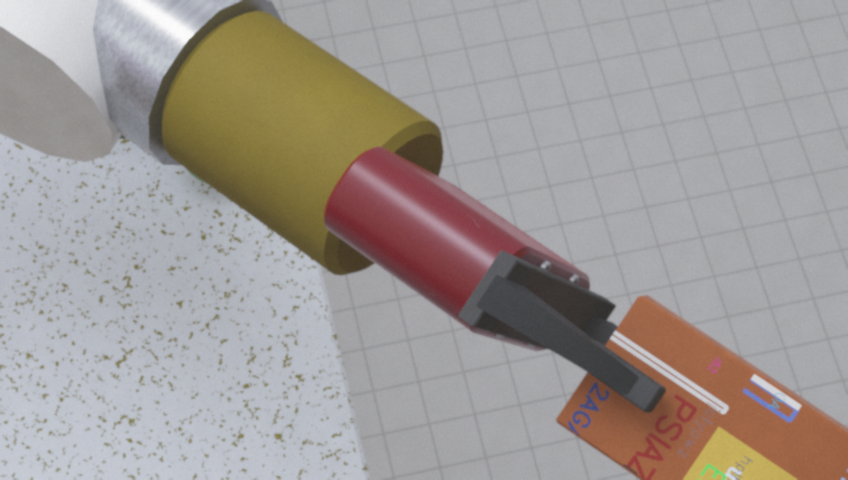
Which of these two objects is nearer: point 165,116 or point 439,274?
point 439,274

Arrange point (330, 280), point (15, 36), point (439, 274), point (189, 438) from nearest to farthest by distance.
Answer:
point (439, 274), point (15, 36), point (189, 438), point (330, 280)

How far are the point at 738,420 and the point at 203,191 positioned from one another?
428 mm

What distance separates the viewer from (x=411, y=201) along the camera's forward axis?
1.728 ft

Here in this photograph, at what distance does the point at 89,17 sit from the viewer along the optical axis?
0.585 m

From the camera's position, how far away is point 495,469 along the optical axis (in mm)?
1694

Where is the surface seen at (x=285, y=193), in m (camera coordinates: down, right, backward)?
(-0.015, -0.043, -0.563)

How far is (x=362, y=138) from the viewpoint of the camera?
556 millimetres

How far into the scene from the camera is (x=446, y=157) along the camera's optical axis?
184.1 cm

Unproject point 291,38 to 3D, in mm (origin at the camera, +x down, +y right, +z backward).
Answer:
(-65, -43, -585)

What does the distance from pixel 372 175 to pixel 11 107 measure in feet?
0.525

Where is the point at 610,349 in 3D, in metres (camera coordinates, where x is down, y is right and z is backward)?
(0.031, 0.053, -0.507)

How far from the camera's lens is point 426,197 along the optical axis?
527mm

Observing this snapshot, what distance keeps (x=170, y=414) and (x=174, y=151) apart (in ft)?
0.851

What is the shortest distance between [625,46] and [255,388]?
1147mm

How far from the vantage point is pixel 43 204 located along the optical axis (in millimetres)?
869

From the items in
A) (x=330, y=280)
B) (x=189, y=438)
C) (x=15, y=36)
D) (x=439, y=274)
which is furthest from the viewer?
(x=330, y=280)

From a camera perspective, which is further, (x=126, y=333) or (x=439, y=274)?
(x=126, y=333)

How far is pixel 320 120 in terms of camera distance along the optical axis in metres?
0.560

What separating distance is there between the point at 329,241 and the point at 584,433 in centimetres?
10.7

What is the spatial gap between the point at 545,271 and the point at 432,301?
0.117ft

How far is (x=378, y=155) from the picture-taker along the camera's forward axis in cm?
53.6
